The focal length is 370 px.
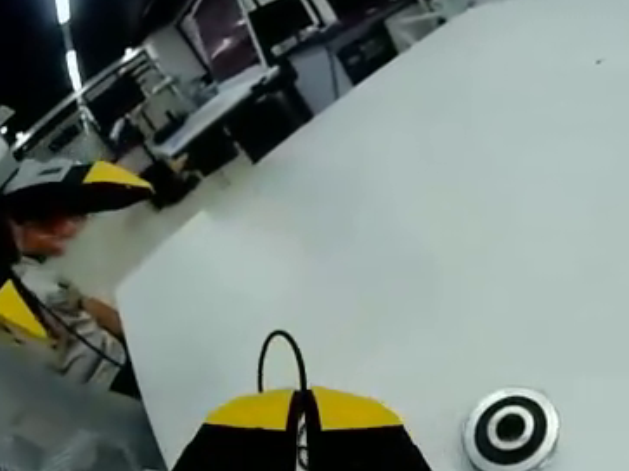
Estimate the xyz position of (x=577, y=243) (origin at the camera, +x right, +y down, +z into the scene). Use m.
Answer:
(0.163, 0.008, 0.185)

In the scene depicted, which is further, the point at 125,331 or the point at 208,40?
the point at 208,40

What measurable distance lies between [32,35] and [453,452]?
171.17 inches

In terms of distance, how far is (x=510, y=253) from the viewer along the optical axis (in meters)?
0.212

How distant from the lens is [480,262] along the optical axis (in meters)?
0.221

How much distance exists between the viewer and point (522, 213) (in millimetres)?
230

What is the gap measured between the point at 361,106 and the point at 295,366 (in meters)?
0.469

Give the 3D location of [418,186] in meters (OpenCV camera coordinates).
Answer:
(0.095, -0.044, 0.322)

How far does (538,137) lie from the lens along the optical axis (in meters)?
0.282

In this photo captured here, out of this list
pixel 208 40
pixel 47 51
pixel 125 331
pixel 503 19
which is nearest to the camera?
pixel 125 331

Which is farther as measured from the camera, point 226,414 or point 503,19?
point 503,19

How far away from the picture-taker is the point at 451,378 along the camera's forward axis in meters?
0.172

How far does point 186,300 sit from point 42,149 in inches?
215.01

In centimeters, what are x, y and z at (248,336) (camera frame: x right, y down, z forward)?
(-5.1, 8.0, 27.9)

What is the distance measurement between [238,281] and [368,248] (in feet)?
0.445

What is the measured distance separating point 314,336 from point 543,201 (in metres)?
0.189

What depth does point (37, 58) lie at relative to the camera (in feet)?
9.739

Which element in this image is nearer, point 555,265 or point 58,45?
point 555,265

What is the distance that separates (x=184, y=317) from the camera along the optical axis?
0.349 metres

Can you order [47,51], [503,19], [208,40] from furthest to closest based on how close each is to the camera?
[47,51] > [208,40] > [503,19]

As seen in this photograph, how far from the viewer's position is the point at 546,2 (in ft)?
1.965

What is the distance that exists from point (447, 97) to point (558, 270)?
1.089 ft

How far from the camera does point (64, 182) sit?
194 mm
